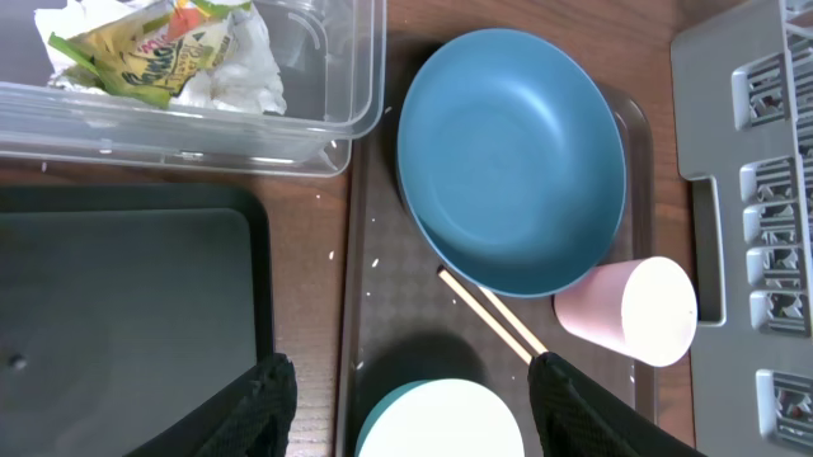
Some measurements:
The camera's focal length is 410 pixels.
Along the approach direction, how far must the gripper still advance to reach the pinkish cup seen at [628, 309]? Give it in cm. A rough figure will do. Approx. 16 centimeters
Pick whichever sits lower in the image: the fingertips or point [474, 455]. Point [474, 455]
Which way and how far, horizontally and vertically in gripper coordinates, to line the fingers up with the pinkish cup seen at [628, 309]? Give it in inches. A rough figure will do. Right by 6 inches, down by 4 inches
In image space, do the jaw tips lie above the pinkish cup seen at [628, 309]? No
